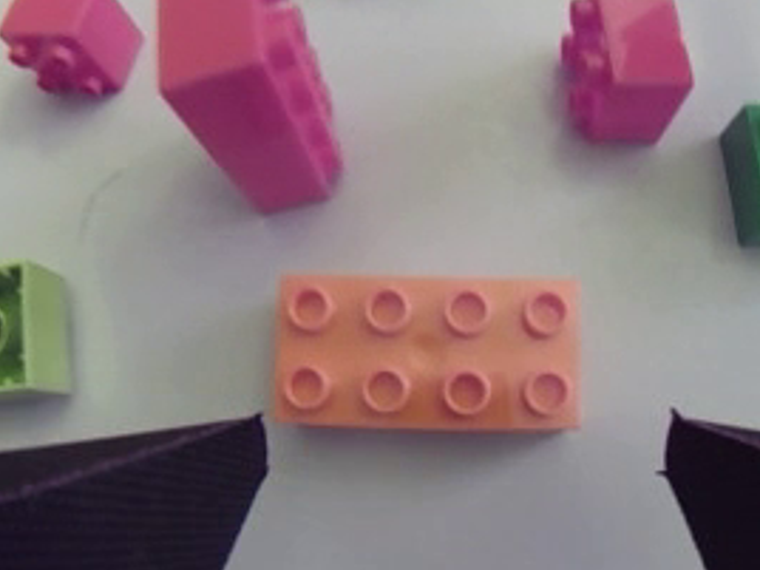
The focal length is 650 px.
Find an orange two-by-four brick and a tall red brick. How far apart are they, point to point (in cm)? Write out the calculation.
Orange two-by-four brick: at (429, 350), depth ≈ 12.7 cm
Tall red brick: at (245, 66), depth ≈ 9.6 cm
Gap in the image plane ≈ 5.6 cm
Depth gap = 12.7 − 9.6 = 3.1 cm
Total distance = √(gap in the image plane² + depth gap²) = √(5.6² + 3.1²) = 6.4 cm
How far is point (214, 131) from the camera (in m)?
0.110
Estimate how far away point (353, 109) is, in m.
0.163
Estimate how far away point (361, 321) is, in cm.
12.9
